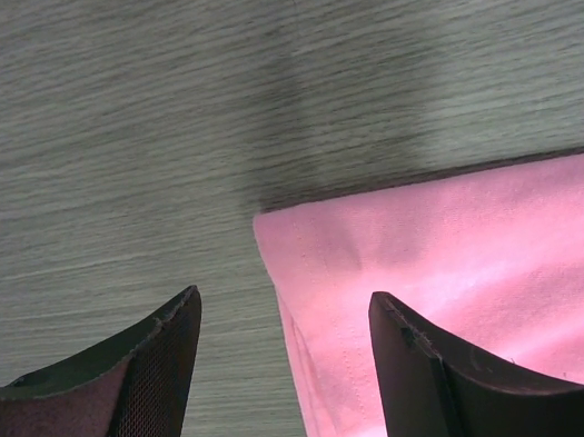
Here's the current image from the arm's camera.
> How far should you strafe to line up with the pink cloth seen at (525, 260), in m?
Right: 0.089 metres
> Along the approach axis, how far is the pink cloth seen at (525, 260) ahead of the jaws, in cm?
1.7 centimetres
